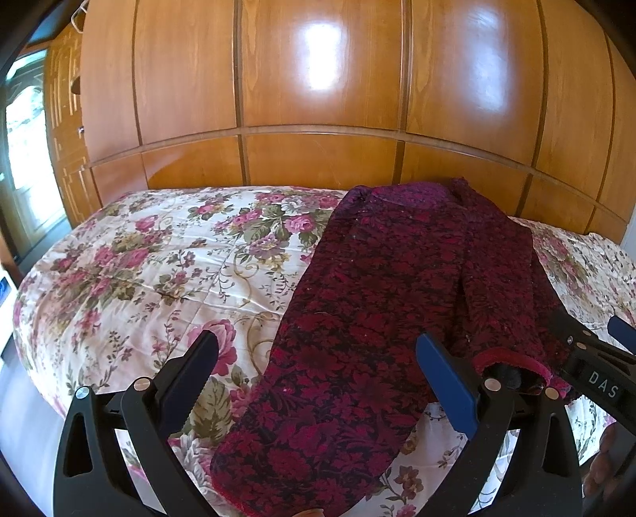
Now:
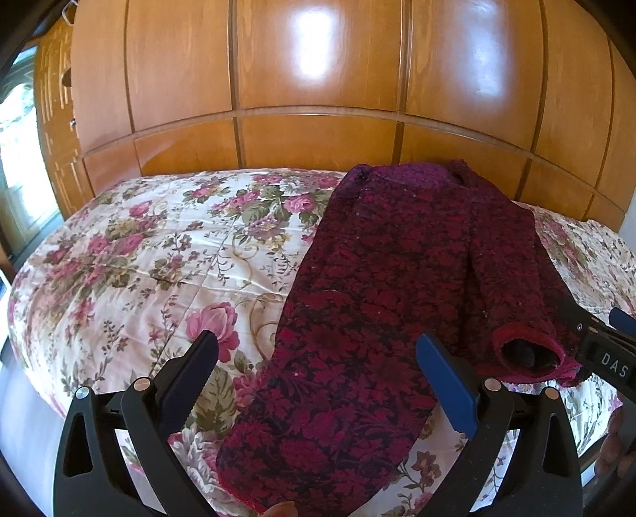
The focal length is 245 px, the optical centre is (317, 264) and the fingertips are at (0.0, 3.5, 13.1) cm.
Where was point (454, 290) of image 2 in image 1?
[443, 313]
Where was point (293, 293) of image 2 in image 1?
[288, 314]
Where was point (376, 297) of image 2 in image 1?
[365, 320]
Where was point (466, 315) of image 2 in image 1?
[453, 338]
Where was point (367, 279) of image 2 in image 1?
[358, 302]
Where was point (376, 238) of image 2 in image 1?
[370, 261]
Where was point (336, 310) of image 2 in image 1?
[325, 332]
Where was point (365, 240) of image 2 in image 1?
[359, 263]
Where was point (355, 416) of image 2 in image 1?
[338, 430]
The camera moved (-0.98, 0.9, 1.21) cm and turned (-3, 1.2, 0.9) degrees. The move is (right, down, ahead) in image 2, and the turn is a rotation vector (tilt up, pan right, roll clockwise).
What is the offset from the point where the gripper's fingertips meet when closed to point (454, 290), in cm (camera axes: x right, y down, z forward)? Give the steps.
In image 1: (443, 313)
Lens distortion: too large to triangulate
Depth by eye ≈ 19.4 cm
Right of the camera ≈ 12.3 cm
Down from the camera ≈ 2.4 cm
From the fingertips = (right, down, depth) − fingertips = (12.3, 2.4, 19.4) − (0.0, 3.5, 13.1) = (12.3, -1.1, 6.3) cm
Is that point where the fingertips would close? no
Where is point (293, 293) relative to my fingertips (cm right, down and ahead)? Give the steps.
In image 1: (288, 314)
Lens distortion: small
Corrected for the turn = (288, 314) rotated by (3, -1.2, -0.9) degrees = (284, 301)
Shift in x = 284 − 293 = -9 px, too small to triangulate
Depth by eye ≈ 21.1 cm
Right of the camera = (x − centre x) × depth / focal length = (293 − 317) × 21.1 / 245 = -2.1 cm
Down from the camera = (y − centre y) × depth / focal length = (293 − 264) × 21.1 / 245 = 2.5 cm
From the fingertips = (right, down, depth) − fingertips = (-2.1, 2.5, 21.1) − (0.0, 3.5, 13.1) = (-2.1, -1.0, 8.0) cm
Is that point where the fingertips would close? no
